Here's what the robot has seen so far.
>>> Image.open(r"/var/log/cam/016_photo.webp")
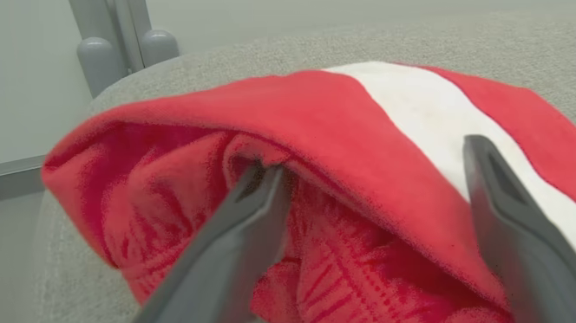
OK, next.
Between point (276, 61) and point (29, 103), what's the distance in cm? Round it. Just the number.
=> 42
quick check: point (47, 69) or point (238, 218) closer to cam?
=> point (238, 218)
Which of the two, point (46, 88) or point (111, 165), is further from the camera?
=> point (46, 88)
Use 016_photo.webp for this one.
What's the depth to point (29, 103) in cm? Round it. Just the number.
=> 57
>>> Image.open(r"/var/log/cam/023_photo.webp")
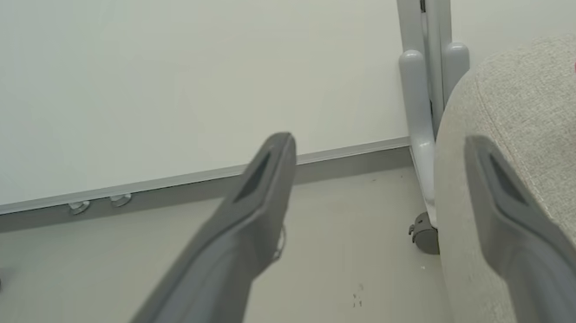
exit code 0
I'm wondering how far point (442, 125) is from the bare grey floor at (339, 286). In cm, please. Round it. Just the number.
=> 30
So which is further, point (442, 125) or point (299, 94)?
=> point (299, 94)
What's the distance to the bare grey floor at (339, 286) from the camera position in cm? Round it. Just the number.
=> 61
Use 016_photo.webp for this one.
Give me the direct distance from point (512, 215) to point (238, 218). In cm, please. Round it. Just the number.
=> 5
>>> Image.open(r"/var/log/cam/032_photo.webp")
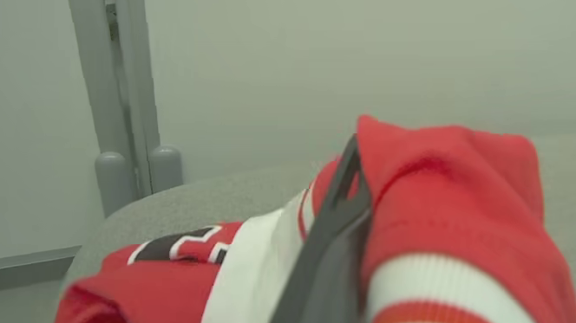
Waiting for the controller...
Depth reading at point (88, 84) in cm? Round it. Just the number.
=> 59
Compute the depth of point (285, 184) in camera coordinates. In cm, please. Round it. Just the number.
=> 40
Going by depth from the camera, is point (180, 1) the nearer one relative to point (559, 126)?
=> yes
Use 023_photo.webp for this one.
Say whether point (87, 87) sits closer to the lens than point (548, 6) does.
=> no
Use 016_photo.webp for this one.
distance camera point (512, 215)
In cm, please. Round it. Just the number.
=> 8
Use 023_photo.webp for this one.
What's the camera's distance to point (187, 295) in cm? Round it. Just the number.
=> 7
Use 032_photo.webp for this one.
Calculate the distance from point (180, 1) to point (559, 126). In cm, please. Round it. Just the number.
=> 79
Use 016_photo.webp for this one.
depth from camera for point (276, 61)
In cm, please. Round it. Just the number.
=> 28
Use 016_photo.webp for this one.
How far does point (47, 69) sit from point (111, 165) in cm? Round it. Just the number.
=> 49
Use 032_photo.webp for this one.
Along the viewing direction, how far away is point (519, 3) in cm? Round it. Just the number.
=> 65
